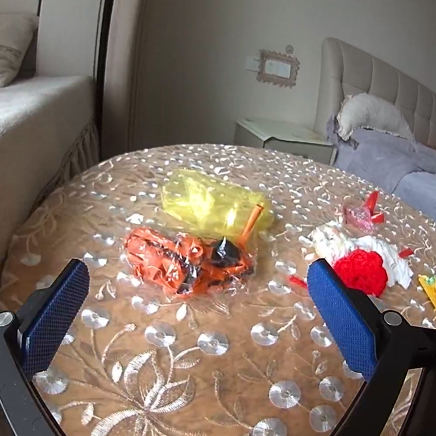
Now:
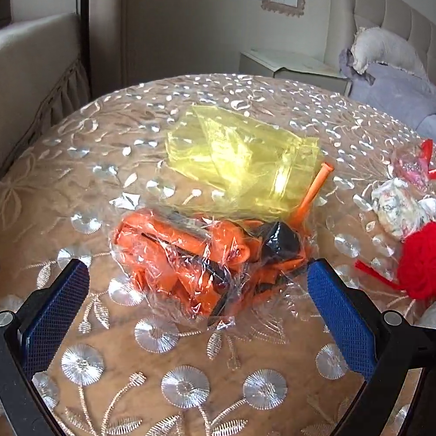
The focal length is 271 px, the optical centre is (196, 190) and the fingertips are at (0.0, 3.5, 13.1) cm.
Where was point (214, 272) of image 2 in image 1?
[182, 259]
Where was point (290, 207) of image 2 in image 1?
[236, 233]
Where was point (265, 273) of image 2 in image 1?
[215, 270]
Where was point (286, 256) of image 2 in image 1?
[230, 261]
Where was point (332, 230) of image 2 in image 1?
[275, 257]
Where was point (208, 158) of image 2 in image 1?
[187, 203]
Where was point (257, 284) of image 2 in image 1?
[210, 278]
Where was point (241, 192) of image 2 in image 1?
[206, 224]
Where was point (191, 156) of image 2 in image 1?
[177, 202]
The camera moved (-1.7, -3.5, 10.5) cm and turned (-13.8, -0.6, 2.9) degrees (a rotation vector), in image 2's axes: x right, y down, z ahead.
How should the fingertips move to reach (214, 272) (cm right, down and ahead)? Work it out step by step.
In image 1: (182, 259)
Lens distortion: small
Corrected for the turn = (182, 259) rotated by (13.8, 0.6, -2.9) degrees = (187, 193)
Shift in y = 193 − 272 = -79 px
Pixels from centre = 193 − 190 = 3 px
Depth = (focal length × move down − pixels from centre × move ahead) / shift = (271 × (-3.5) − 3 × 10.5) / (-79) = (-948.5 − 31.5) / (-79) = -980 / (-79) = 12.4 cm
Right of the camera ≈ 0.9 cm
Down from the camera ≈ 3.9 cm
Offset = (right, down, depth) − fingertips = (0.9, 3.9, 12.4) − (0.0, 3.5, 13.1) = (0.9, 0.4, -0.7) cm
Between the fingers? yes
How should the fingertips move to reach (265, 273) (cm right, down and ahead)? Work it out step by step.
In image 1: (215, 270)
Lens distortion: small
Corrected for the turn = (215, 270) rotated by (13.8, 0.6, -2.9) degrees = (219, 202)
Shift in y = 202 − 273 = -71 px
Pixels from centre = 202 − 190 = 12 px
Depth = (focal length × move down − pixels from centre × move ahead) / shift = (271 × (-3.5) − 12 × 10.5) / (-71) = (-948.5 − 126) / (-71) = -1074.5 / (-71) = 15.1 cm
Right of the camera ≈ 4.1 cm
Down from the camera ≈ 4.9 cm
Offset = (right, down, depth) − fingertips = (4.1, 4.9, 15.1) − (0.0, 3.5, 13.1) = (4.1, 1.4, 2.0) cm
Between the fingers? no
